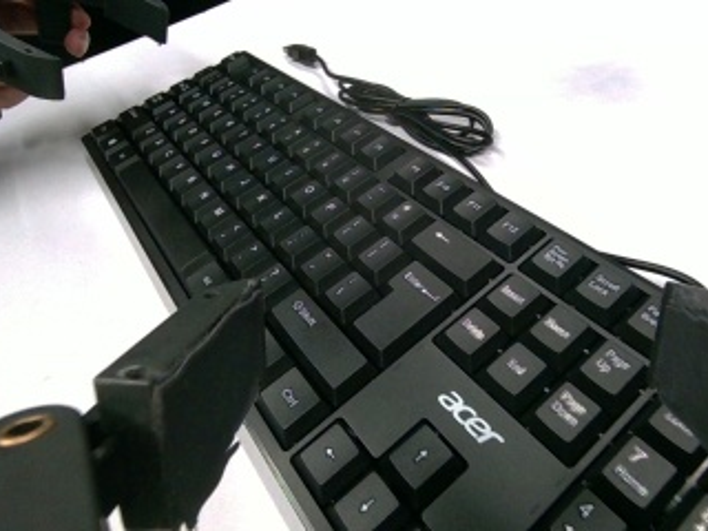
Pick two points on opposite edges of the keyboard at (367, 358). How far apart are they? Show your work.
True span: about 13.0 cm
Edge pixels: (247, 428), (576, 239)
Span in the image = sqrt((576 - 247)^2 + (428 - 239)^2) = 379 px
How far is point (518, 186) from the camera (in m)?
0.22
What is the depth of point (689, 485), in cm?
11.7
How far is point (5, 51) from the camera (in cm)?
22.8
